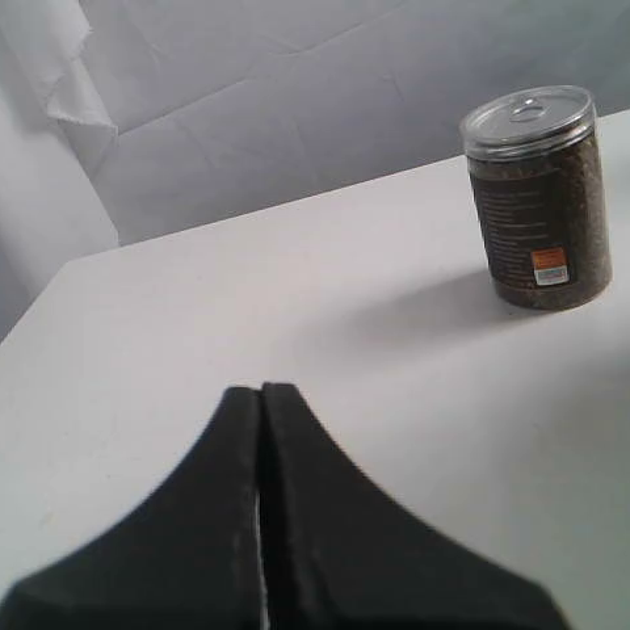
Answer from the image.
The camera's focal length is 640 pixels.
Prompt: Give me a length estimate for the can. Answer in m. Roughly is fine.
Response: Approximately 0.13 metres

